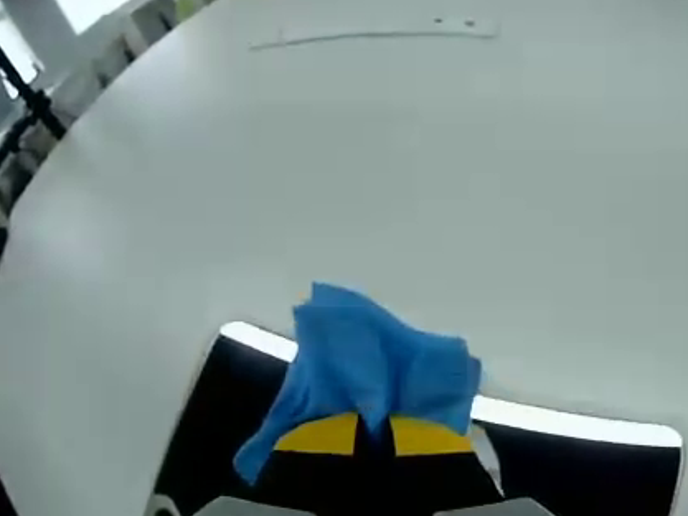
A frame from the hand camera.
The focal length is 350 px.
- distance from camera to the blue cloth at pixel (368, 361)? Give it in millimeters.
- Roughly 114 millimeters.
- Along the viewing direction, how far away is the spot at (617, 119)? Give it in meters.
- Roughly 0.179 meters.
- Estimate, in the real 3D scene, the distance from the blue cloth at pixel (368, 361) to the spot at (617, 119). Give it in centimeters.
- Roughly 24.3 centimeters.
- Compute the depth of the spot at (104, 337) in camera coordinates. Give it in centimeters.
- Roughly 19.9 centimeters.
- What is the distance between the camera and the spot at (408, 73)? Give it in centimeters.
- Roughly 25.5 centimeters.
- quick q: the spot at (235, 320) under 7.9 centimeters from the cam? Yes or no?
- No.
